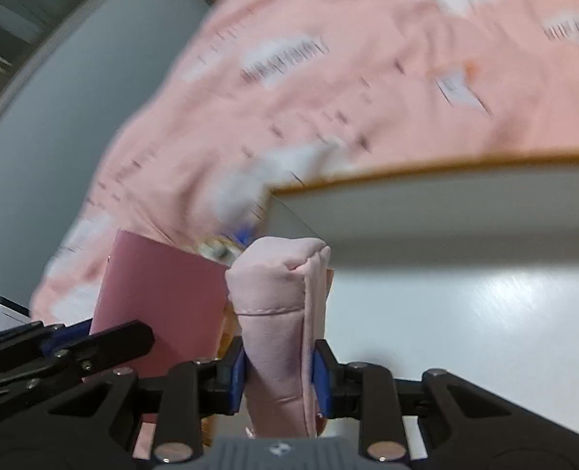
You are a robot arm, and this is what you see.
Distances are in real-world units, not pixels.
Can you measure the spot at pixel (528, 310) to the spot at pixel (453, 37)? about 39.4 cm
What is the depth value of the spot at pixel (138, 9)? about 145.8 cm
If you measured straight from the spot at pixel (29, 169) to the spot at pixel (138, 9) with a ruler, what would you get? about 94.5 cm
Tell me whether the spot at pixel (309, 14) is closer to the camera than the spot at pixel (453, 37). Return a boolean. false
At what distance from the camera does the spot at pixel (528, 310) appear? about 24.1 cm
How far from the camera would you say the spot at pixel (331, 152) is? about 40.0 cm
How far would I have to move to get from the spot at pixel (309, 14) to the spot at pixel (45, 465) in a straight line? about 72.5 cm
